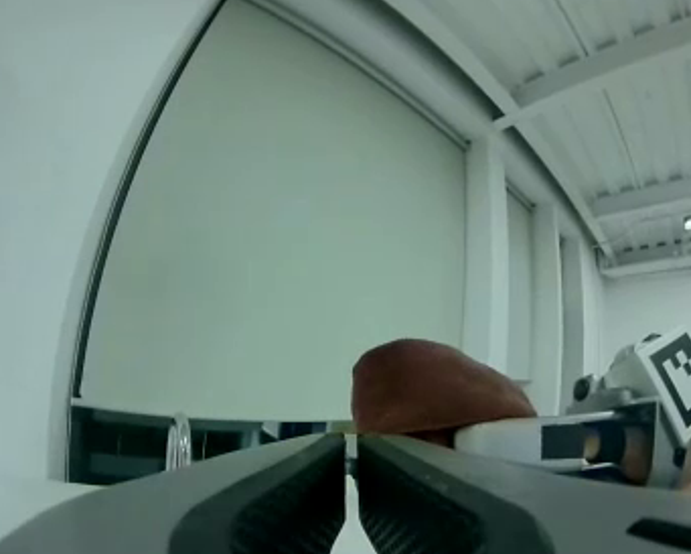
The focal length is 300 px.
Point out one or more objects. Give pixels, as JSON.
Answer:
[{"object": "cloth", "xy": [434, 384]}]

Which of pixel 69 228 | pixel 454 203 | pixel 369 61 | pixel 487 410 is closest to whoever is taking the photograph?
pixel 487 410

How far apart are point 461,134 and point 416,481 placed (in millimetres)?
2069

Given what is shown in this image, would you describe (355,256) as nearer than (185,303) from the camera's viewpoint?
No

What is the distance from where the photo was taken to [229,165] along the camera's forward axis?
36.13 inches

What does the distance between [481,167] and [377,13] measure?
3.410ft

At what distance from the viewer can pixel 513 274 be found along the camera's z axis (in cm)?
204.2

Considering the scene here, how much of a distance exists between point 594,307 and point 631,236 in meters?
1.060

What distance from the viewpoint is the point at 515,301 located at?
2006 mm

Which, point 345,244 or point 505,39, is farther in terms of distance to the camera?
point 505,39

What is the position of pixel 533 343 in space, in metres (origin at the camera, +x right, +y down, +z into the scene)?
(1.464, 0.514, 2.120)

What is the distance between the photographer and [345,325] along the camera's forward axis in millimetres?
1073

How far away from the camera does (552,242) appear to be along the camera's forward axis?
2.262m

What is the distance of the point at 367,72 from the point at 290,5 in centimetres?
48.7

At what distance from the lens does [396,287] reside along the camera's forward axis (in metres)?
1.261

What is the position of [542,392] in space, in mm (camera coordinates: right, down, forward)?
(1474, 861, 1968)

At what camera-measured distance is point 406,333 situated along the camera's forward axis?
1.254m

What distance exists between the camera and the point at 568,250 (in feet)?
9.078
